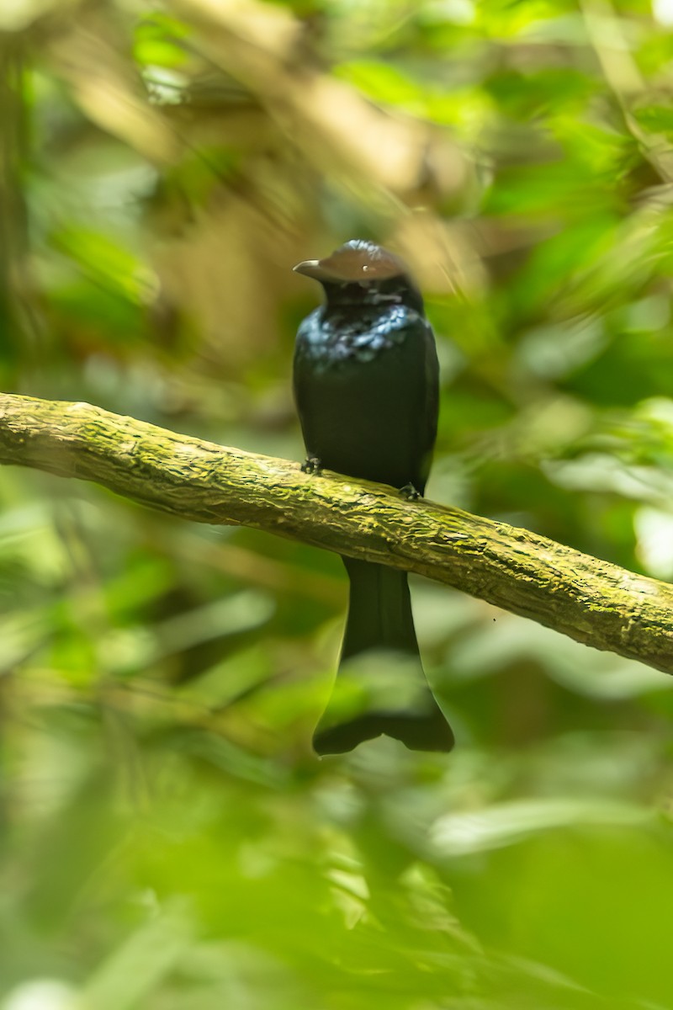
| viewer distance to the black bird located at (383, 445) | 629 millimeters |
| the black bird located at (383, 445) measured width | 52 millimeters |
